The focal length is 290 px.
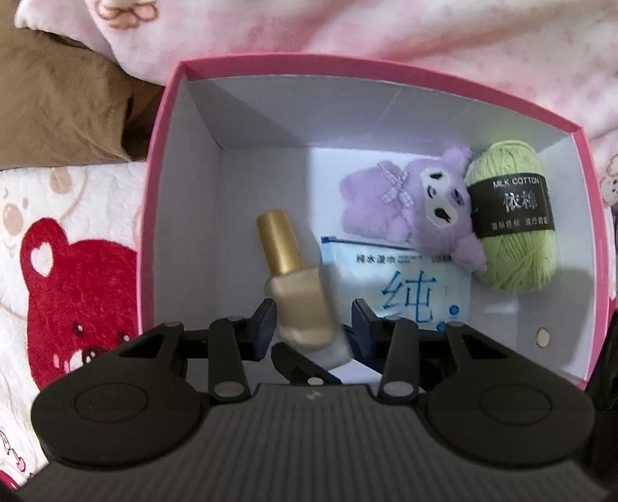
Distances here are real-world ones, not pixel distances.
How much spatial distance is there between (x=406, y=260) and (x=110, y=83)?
0.25m

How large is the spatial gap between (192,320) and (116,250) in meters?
0.10

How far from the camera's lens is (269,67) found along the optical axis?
0.408ft

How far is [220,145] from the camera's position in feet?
0.68

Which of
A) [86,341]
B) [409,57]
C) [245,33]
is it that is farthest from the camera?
[86,341]

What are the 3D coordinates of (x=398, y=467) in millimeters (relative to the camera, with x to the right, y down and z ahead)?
(16, 41, 38)

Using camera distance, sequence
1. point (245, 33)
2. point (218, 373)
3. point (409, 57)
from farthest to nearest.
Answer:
point (409, 57), point (245, 33), point (218, 373)

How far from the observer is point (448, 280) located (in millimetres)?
199

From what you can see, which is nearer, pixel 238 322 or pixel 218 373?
pixel 218 373

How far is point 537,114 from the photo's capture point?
0.14 m

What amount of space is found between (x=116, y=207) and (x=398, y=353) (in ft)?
0.75

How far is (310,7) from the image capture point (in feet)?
0.40

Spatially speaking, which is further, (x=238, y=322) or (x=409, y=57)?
(x=409, y=57)

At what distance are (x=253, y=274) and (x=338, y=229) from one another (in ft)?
0.23

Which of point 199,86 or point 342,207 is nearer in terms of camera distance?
point 199,86

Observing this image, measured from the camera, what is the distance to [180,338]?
8.4 centimetres

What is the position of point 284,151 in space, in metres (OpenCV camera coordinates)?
(-0.022, -0.069, 0.220)

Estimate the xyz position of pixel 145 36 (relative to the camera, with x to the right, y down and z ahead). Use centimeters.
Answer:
(-10.0, -12.2, 11.9)

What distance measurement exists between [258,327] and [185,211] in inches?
3.15

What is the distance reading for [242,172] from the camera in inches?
8.48

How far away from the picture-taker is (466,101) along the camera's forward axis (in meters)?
0.14

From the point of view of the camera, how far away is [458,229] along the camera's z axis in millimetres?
180

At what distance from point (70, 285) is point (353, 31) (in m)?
0.29
